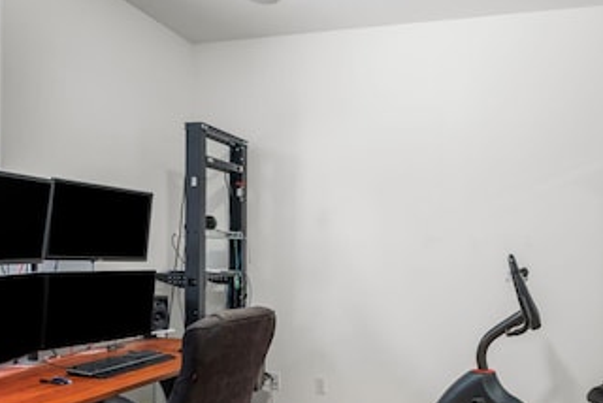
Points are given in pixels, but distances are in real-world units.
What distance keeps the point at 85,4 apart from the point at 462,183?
8.43 ft

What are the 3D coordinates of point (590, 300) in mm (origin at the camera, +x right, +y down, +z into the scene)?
(1853, 634, 3493)

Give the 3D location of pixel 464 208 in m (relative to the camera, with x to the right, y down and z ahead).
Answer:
(1.11, 0.05, 3.83)

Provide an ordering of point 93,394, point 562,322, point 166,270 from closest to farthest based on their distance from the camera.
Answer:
point 93,394
point 562,322
point 166,270

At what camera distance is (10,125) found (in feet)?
9.77

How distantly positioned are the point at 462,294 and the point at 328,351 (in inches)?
41.0

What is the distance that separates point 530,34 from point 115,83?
2.69 meters

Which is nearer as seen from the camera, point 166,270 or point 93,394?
point 93,394

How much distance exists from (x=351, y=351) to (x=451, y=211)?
1210mm

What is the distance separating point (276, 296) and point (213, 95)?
1.63 m

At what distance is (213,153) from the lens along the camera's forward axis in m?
4.22

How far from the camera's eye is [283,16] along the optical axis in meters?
4.03

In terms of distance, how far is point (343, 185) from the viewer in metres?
4.14

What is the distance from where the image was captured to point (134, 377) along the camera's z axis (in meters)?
2.41

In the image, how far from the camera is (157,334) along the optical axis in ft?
11.3

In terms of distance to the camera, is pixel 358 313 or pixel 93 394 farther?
pixel 358 313

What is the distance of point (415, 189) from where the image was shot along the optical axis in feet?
13.0

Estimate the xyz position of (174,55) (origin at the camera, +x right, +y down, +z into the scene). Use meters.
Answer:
(-0.92, -1.05, 4.39)

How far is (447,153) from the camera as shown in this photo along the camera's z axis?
390 centimetres

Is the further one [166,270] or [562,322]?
[166,270]

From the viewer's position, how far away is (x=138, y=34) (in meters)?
4.00

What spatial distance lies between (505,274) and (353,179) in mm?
1245

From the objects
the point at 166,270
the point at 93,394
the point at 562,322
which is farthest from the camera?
the point at 166,270
